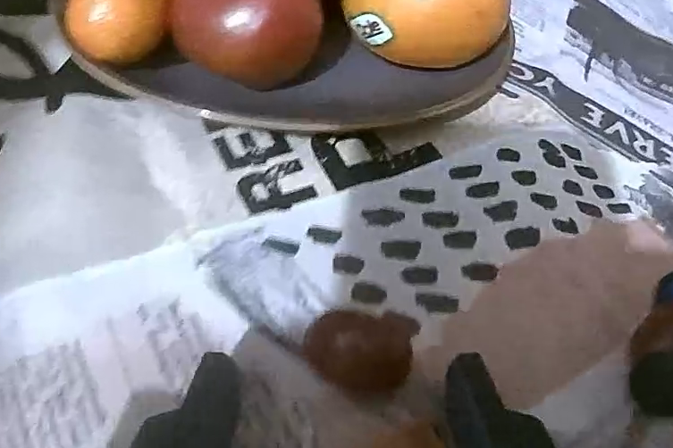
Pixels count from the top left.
If the robot picked up the small orange located at (x=118, y=12), it would carry it to the small dark brownish-red fruit located at (x=356, y=351) by moving it to the right in the frame.
Toward the small orange located at (x=118, y=12), the small dark brownish-red fruit located at (x=356, y=351) must move in the image in this vertical direction: up.
